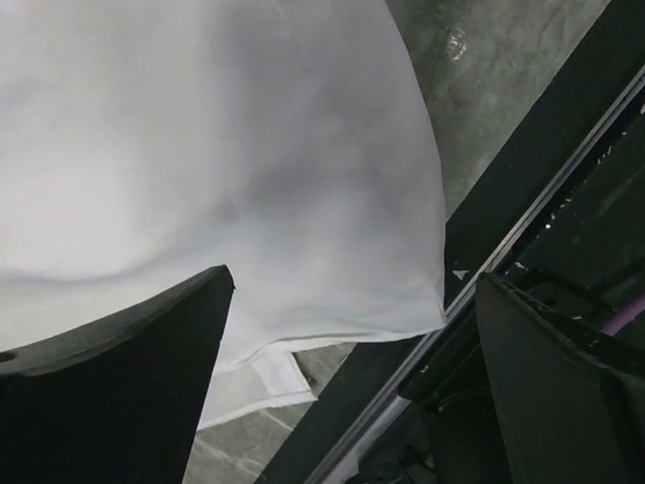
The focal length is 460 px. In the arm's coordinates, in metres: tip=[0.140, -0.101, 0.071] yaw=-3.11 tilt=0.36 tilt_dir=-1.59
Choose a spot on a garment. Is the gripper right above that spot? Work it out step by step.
Garment: pixel (212, 105)
Going straight down, the gripper lands at: (353, 225)
Offset right in the picture ≈ -0.050 m
Offset up in the picture ≈ 0.046 m
Picture right, in the arm's axes = (cos(yaw), sin(yaw)) = (cos(-3.11), sin(-3.11)) = (-1.000, -0.032)
Picture up, in the arm's axes = (-sin(yaw), cos(yaw)) = (0.032, -1.000)
Move = offset right · picture right + offset up · picture up = -0.050 · (-1.000, -0.032) + 0.046 · (0.032, -1.000) = (0.051, -0.044) m
Goal = tip + move = (0.140, -0.101) + (0.051, -0.044) = (0.191, -0.145) m
Distance to move = √(0.051² + (-0.044)²) = 0.067 m
Lined up (within 0.02 m)? 0.067 ≥ 0.02, so no
